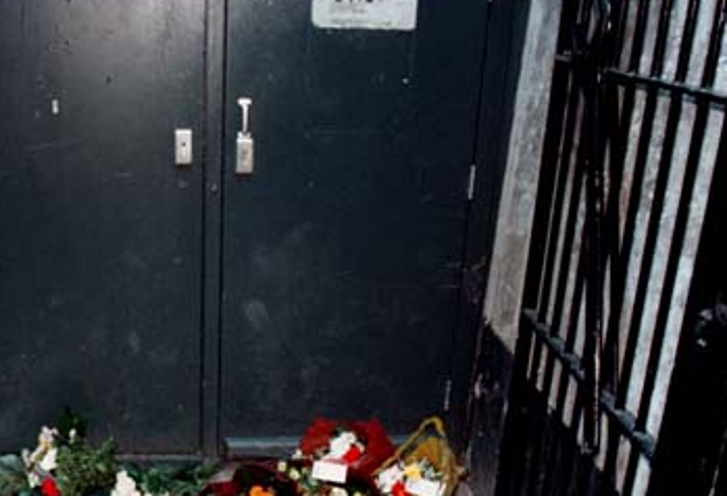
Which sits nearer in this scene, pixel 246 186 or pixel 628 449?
pixel 628 449

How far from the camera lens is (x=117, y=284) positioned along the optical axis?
3.93m

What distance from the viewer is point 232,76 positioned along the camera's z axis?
3.83 meters

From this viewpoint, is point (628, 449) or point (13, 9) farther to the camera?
point (13, 9)

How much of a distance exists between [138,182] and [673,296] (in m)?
2.10

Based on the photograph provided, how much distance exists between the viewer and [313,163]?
395 cm

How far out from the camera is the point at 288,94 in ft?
12.7

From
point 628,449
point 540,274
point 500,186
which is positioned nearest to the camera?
point 628,449

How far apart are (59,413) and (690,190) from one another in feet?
9.03

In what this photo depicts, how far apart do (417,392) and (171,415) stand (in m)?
1.10

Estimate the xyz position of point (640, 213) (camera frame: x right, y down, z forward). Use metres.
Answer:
(0.81, -0.09, 3.02)

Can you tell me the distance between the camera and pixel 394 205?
4047 millimetres

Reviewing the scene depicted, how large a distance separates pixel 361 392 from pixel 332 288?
1.65ft

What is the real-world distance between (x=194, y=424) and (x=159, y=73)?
1503 millimetres

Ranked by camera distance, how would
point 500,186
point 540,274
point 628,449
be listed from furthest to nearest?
point 500,186 → point 540,274 → point 628,449

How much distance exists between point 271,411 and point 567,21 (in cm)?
199

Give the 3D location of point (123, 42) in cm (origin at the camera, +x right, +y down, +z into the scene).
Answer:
(-93, -79, 373)

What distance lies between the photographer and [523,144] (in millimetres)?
3935

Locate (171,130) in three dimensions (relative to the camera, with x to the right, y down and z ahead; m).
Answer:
(-0.77, -0.46, 3.83)

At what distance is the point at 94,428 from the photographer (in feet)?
13.3

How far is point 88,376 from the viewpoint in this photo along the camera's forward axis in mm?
4007

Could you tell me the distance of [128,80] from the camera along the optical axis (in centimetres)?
376
